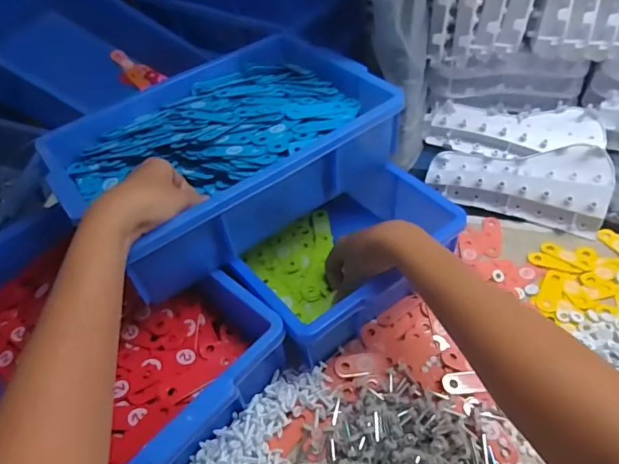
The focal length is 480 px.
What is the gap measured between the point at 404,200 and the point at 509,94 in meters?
0.316

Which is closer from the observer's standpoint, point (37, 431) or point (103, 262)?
point (37, 431)

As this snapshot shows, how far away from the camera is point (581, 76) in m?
0.732

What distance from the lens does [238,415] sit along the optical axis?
480mm

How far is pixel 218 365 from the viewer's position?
0.503m

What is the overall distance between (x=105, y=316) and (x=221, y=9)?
598 mm

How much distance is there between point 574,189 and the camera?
605mm

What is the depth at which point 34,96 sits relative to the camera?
708 mm

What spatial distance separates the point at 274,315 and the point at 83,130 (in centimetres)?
33.4

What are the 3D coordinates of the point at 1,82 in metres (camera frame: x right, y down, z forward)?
(-0.462, -0.224, 0.713)

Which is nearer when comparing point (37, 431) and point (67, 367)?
point (37, 431)

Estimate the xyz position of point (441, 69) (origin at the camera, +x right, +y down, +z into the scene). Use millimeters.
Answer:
(205, -253, 742)

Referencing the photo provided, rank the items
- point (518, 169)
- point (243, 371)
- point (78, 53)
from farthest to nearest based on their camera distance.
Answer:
point (78, 53), point (518, 169), point (243, 371)

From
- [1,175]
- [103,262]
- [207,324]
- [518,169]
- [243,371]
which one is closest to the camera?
[103,262]

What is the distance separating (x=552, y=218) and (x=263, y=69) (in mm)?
442

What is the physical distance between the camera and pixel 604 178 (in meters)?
0.619

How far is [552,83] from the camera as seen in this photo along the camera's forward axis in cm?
75.2

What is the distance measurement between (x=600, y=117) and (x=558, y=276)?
0.852ft

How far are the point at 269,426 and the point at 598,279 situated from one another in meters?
0.429

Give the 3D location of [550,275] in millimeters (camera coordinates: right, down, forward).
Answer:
(296, 54, 587)

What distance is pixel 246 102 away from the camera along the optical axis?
23.40 inches

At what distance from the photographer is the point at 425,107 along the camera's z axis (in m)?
0.784
